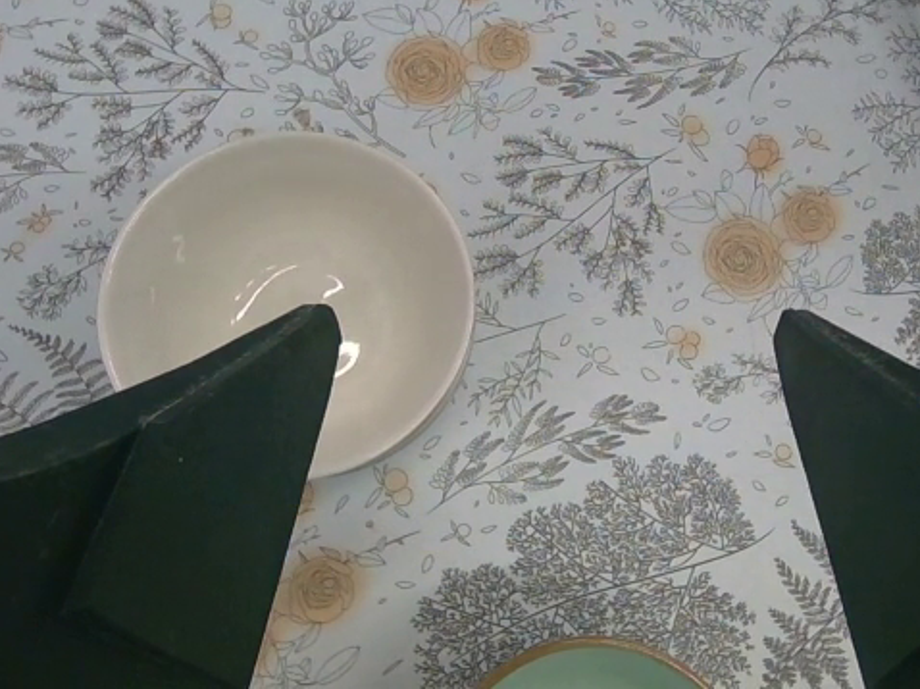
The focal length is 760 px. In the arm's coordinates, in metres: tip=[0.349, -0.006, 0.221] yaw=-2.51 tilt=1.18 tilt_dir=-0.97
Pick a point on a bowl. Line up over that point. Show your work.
Bowl: pixel (272, 226)
Spot straight below the gripper: (517, 407)
Gap right in the picture ≈ -0.094 m
Gap up in the picture ≈ 0.056 m
Picture right, in the arm's axes = (cos(yaw), sin(yaw)) = (cos(-2.51), sin(-2.51)) = (-0.807, -0.590)
Picture up, in the arm's axes = (-sin(yaw), cos(yaw)) = (0.590, -0.807)
Move = gap right · picture right + gap up · picture up = -0.094 · (-0.807, -0.590) + 0.056 · (0.590, -0.807) = (0.109, 0.010) m
Goal = tip + move = (0.349, -0.006) + (0.109, 0.010) = (0.458, 0.004) m
Length of the move = √(0.109² + 0.010²) = 0.109 m
Lined up already (within 0.02 m)? 0.109 ≥ 0.02, so no
